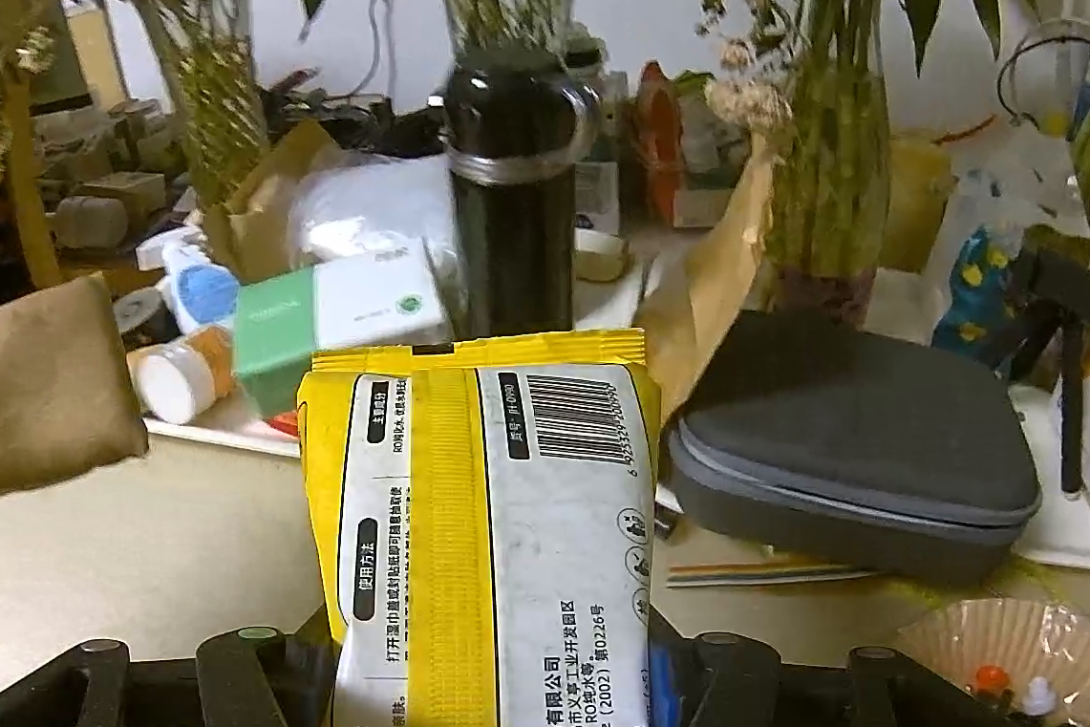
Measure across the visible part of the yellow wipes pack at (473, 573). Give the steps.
Actual size ≈ 5.3 cm
Opposite edges: (320, 580), (649, 566)
Size in pixels = √((649 - 320)² + (580 - 566)²) = 329 px
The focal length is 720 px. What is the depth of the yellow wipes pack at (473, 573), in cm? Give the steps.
Distance from the camera = focal length · actual size / size in pixels = 720 · 5.3 / 329 = 11.6 cm
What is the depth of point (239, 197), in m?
0.52
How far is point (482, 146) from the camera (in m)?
0.31
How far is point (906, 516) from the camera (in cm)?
30.2
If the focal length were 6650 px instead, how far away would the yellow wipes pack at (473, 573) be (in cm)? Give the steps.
Distance from the camera = focal length · actual size / size in pixels = 6650 · 5.3 / 329 = 107.1 cm
